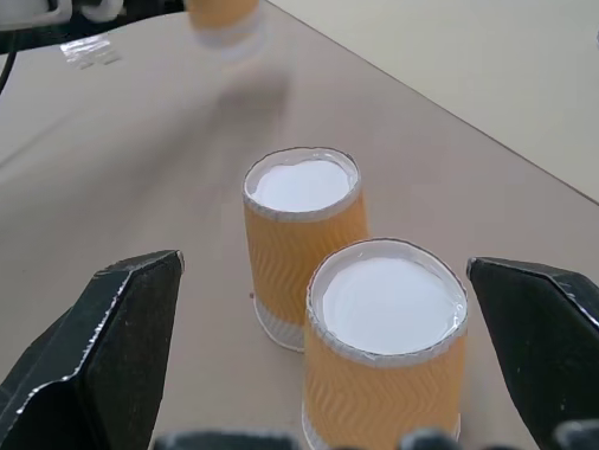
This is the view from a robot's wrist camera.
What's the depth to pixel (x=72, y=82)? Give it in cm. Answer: 52.6 cm
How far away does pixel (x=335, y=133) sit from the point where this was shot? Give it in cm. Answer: 40.0 cm
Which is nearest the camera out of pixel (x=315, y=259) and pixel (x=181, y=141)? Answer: pixel (x=315, y=259)
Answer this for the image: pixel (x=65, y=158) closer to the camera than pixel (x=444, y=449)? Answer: no
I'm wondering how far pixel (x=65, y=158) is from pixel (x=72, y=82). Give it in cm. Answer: 16.8 cm
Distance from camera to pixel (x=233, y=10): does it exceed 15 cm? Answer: yes
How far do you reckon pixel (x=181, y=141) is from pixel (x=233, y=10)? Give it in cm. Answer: 11.7 cm
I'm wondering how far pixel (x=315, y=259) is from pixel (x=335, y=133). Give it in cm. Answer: 21.7 cm
